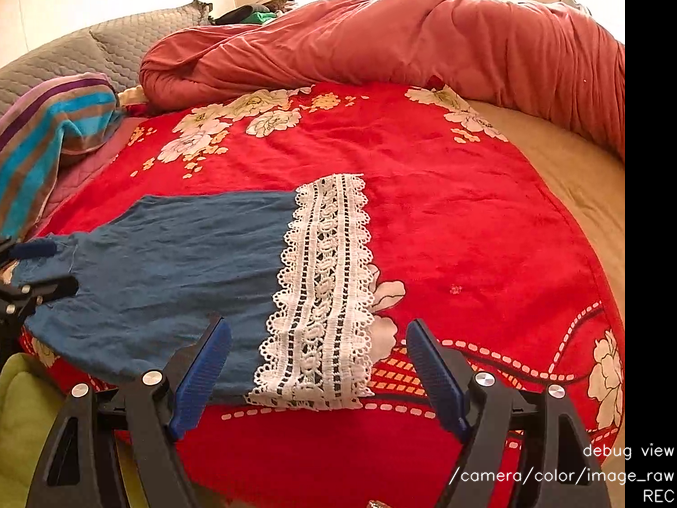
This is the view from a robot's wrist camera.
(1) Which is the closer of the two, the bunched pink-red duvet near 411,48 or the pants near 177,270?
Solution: pants
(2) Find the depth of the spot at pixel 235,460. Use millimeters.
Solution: 128
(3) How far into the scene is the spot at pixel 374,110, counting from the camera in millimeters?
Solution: 437
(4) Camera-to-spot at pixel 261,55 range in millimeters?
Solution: 567
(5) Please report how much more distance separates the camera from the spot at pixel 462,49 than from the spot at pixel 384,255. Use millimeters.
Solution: 209
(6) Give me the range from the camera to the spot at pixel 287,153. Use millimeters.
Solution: 378
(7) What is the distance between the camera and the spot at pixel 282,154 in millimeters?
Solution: 381
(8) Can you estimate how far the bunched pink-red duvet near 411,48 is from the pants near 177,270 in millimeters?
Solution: 636
